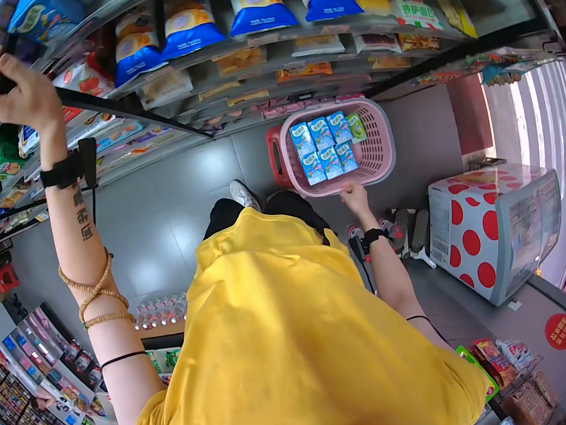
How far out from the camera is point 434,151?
5.217 ft

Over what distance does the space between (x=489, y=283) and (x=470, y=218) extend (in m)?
0.450

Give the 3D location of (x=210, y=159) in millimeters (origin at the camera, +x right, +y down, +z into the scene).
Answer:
(-478, -345, 1474)

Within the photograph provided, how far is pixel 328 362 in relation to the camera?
199mm

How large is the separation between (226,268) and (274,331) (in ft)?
0.558

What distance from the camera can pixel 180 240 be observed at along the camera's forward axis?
159.7 cm

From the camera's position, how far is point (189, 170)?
1485mm

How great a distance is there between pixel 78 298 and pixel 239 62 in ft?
1.849

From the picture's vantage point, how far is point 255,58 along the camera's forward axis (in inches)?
18.06

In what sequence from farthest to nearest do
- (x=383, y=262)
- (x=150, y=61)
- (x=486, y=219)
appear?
(x=486, y=219) > (x=383, y=262) > (x=150, y=61)

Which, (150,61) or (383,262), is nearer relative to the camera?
(150,61)

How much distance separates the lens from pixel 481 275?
43.55 inches

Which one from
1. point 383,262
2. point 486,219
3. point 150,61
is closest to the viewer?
point 150,61

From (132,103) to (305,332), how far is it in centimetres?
62.3

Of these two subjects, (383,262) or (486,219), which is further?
(486,219)

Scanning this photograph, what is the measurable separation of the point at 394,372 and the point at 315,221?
41.7 centimetres

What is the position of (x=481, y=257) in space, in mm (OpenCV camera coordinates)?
(1283, 293, 1097)

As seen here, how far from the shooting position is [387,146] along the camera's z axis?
813mm

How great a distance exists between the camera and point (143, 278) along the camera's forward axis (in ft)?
5.341

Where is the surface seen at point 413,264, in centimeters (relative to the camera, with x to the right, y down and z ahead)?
(117.4, 46.6, 185.2)

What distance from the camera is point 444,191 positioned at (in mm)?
1386

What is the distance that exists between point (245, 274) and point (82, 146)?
32.1 centimetres
